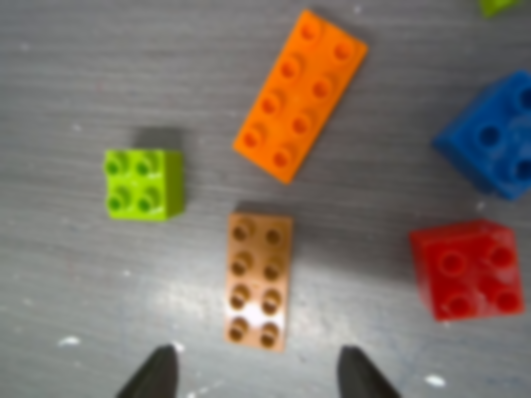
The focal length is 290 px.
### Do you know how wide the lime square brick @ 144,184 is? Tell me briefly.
Just about 0.036 metres.

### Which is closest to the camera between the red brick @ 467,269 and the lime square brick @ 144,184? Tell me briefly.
Should be the red brick.

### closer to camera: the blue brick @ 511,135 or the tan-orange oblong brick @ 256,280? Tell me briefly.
The blue brick, I think.

